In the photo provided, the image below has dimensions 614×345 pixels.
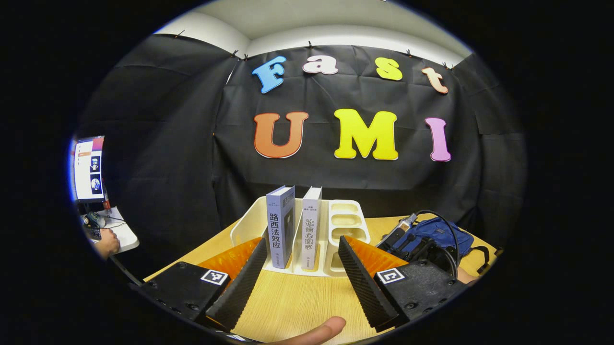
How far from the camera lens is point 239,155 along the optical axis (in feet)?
2.548

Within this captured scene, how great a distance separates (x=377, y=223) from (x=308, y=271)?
0.482 meters

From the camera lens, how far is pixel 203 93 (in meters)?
0.623

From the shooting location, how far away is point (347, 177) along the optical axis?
72.2 cm

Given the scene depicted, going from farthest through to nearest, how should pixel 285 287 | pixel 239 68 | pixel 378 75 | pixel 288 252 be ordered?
pixel 239 68 → pixel 378 75 → pixel 288 252 → pixel 285 287

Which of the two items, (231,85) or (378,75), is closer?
(378,75)

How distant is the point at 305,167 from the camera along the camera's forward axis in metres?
0.745

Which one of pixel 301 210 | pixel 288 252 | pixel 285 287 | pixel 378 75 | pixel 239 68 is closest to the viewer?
pixel 285 287

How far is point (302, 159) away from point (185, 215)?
732 millimetres

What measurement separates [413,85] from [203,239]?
161.8 cm

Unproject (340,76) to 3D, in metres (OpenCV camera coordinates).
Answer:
(0.198, -0.630, 0.678)

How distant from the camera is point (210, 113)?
0.715 m

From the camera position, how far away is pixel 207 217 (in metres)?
0.729

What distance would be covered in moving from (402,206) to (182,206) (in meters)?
1.178

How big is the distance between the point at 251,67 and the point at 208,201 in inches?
41.05

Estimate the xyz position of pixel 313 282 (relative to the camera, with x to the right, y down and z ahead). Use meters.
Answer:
(0.020, 0.301, 0.280)

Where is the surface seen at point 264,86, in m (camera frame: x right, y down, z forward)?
(-0.249, -0.601, 0.744)

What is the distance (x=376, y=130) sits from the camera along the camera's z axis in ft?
2.220

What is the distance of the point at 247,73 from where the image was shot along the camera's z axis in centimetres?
74.6

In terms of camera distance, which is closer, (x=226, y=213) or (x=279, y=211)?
(x=279, y=211)

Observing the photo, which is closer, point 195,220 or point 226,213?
point 195,220

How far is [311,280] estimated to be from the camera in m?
0.293

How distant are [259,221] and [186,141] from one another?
624 mm
